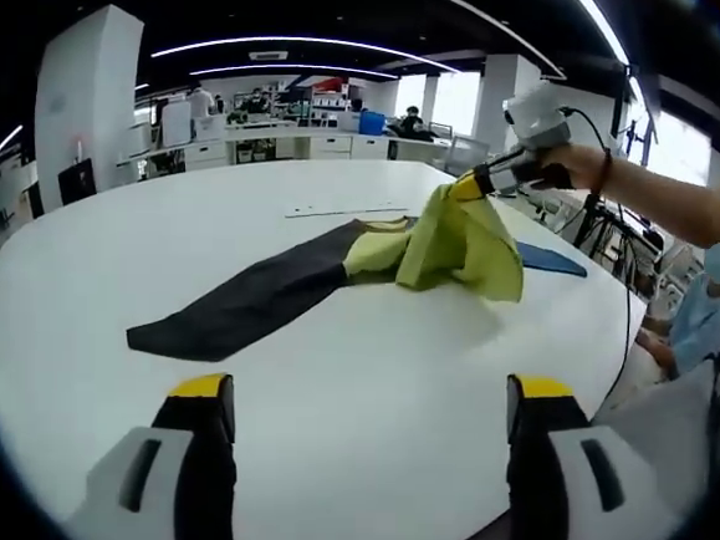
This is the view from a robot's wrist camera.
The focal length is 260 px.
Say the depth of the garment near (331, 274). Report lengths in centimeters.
Somewhere near 35.3 centimeters.
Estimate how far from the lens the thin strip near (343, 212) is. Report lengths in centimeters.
56.0 centimeters or so.
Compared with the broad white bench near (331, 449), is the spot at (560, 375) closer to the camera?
No.
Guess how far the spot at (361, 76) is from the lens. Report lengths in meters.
Looks like 5.864 meters.
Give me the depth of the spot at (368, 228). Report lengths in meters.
About 0.487 meters.
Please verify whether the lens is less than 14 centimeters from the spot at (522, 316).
No.
